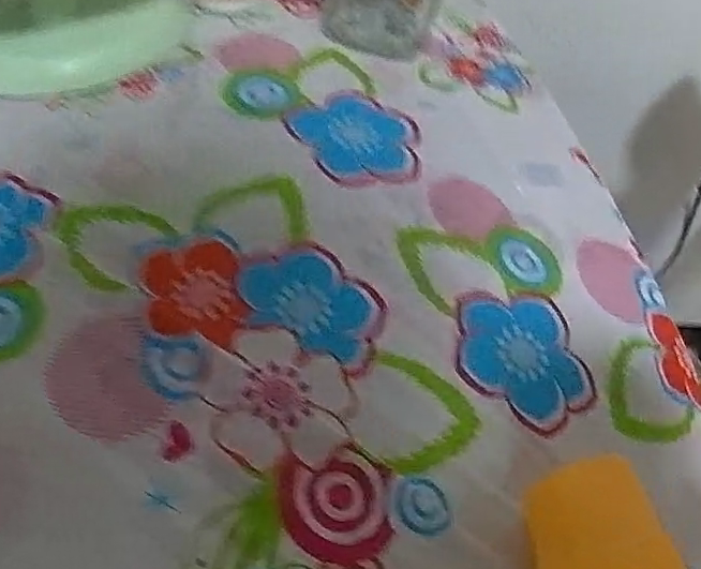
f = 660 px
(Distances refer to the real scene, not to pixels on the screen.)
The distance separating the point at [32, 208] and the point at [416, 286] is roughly 0.210 m.
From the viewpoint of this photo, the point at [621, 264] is 0.401 m away.
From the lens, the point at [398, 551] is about 0.256 m away.
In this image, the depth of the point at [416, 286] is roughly 0.345 m.
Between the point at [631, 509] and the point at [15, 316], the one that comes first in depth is the point at [631, 509].
